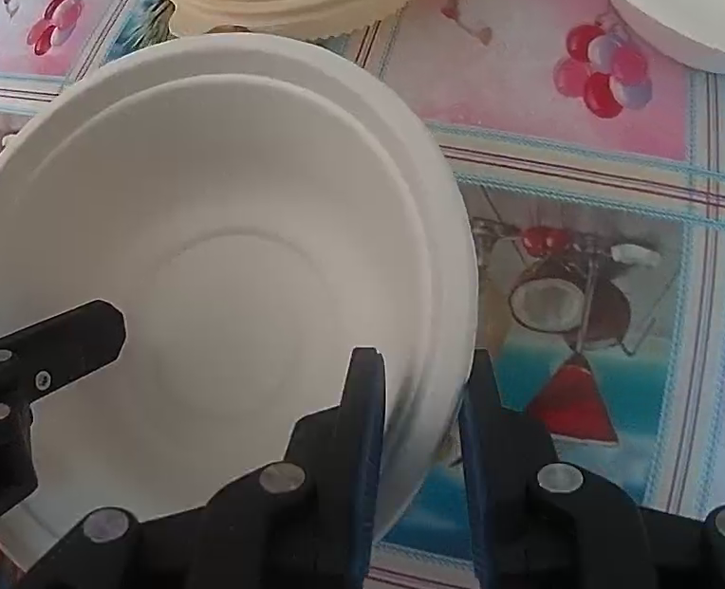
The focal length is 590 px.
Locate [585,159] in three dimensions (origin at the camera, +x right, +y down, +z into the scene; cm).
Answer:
(8.0, -4.7, 19.5)

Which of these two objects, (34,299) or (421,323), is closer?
(421,323)

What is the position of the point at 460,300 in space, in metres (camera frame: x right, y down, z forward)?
(0.019, 0.001, 0.113)

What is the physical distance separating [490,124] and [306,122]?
8.7cm

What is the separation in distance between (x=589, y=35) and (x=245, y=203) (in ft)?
0.50

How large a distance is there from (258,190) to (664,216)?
137 millimetres

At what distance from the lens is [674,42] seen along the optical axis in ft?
0.56

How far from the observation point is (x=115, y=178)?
0.17 m

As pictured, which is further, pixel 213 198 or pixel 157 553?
pixel 213 198

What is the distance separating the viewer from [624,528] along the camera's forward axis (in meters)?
0.07

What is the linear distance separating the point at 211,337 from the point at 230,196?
0.04m

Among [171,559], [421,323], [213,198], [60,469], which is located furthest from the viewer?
[213,198]

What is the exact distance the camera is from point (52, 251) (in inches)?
6.39

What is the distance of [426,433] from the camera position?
4.24 inches

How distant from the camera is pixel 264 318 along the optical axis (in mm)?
170

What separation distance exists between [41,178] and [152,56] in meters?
0.05

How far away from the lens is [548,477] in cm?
7.9

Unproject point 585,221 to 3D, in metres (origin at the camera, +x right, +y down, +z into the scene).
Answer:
(0.077, -0.024, 0.189)

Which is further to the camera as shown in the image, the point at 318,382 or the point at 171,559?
the point at 318,382

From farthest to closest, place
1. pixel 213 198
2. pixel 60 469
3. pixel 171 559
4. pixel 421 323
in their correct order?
pixel 213 198 > pixel 60 469 > pixel 421 323 > pixel 171 559

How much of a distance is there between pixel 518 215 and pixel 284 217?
81mm

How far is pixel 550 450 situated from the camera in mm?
89

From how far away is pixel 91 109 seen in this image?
0.15m
